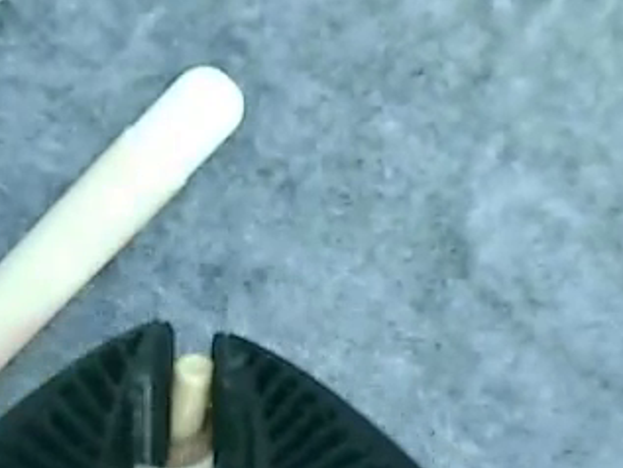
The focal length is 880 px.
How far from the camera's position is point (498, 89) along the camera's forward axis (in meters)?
0.134

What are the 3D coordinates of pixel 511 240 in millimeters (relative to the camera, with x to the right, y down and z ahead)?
(32, 1, 144)

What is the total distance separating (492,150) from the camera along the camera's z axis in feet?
0.453

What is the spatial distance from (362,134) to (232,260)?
0.097 ft

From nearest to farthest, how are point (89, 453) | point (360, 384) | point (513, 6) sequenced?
point (89, 453) → point (513, 6) → point (360, 384)

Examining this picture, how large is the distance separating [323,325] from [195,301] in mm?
22

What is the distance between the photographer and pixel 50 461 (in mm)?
98

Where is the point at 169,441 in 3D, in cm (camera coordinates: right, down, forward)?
(-2.0, 2.9, 12.4)

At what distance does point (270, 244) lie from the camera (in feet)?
0.469

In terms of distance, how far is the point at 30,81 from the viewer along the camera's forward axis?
13.0cm

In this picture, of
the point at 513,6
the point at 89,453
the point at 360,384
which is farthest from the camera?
the point at 360,384

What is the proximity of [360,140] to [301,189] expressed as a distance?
12mm

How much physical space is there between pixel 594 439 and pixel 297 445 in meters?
0.074

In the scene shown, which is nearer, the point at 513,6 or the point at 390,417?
the point at 513,6

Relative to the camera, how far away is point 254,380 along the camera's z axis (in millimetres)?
120

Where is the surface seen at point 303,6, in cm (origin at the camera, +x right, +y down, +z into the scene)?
(-0.1, -3.3, 12.8)

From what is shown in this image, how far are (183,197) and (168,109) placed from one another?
17mm

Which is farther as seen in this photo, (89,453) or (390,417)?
(390,417)

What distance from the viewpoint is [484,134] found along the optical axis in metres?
0.137

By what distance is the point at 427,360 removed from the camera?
15.3 centimetres

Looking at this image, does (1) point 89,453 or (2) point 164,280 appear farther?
(2) point 164,280

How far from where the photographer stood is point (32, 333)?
14.1cm
